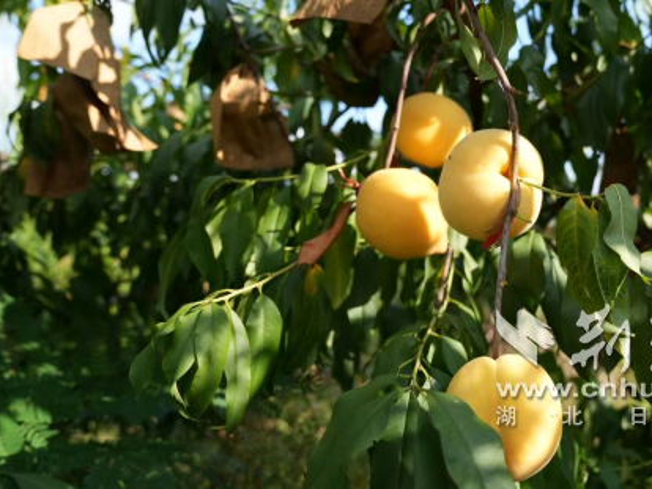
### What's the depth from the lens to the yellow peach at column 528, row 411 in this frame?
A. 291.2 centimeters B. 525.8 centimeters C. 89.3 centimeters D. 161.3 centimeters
C

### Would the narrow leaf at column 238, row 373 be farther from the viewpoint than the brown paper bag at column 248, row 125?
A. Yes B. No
B

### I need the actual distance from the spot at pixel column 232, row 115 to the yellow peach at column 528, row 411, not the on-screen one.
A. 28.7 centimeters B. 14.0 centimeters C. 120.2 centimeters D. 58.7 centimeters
D

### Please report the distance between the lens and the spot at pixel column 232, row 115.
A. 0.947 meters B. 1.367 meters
B

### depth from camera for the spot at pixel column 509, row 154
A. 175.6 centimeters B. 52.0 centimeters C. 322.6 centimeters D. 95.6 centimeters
D

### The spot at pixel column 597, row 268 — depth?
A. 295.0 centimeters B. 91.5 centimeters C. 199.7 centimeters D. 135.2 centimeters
B

